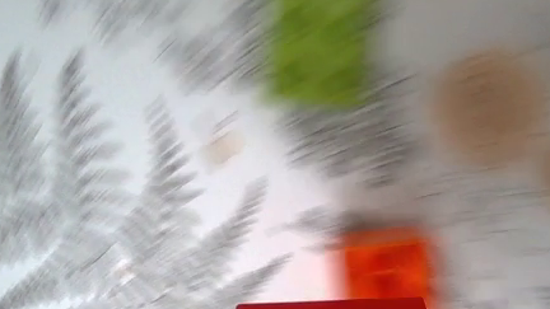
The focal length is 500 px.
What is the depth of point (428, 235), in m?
0.18
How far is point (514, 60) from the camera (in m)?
0.17
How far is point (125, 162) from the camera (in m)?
0.17
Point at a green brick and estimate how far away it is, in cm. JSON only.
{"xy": [322, 9], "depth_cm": 15.3}
